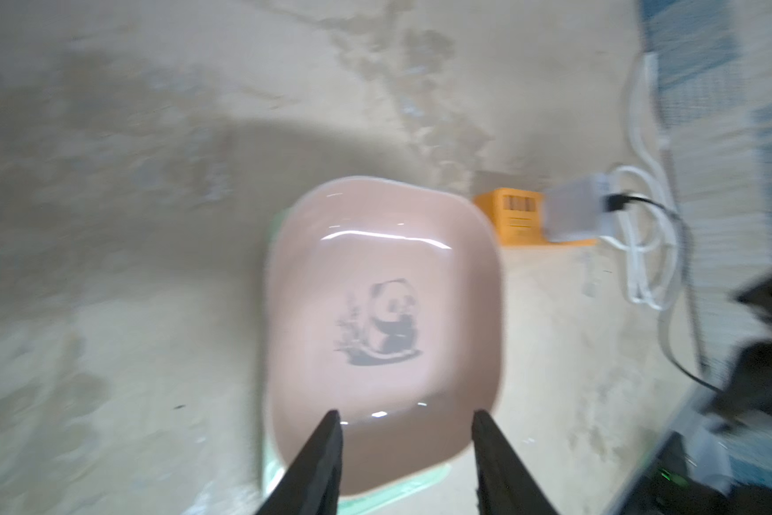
> Which way, left or right, is the correct direction to pan the camera to centre the orange plastic power strip?
Right
> As seen from the camera, a string stretched from the gripper to the white adapter would run in which direction, left or right?
Right
